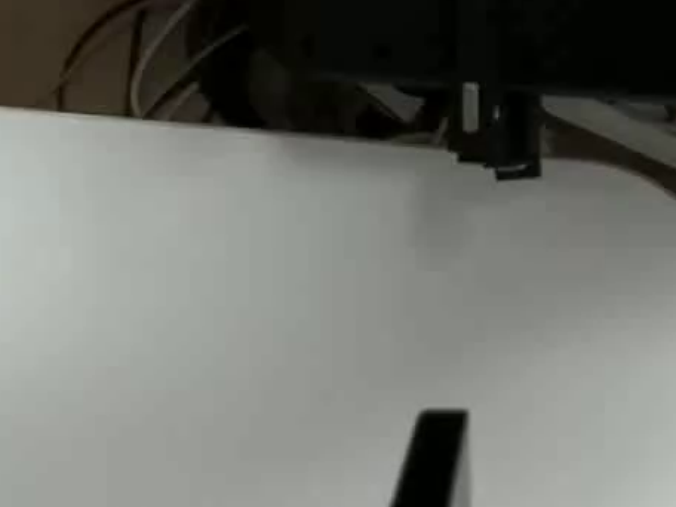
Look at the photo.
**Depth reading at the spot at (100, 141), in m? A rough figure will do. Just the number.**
0.61

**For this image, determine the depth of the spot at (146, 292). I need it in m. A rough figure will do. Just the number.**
0.61

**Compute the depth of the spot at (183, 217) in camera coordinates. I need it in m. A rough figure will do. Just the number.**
0.60

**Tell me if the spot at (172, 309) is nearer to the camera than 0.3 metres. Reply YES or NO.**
NO.

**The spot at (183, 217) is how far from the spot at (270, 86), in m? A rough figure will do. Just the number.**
0.08

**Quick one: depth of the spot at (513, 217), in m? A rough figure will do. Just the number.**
0.56

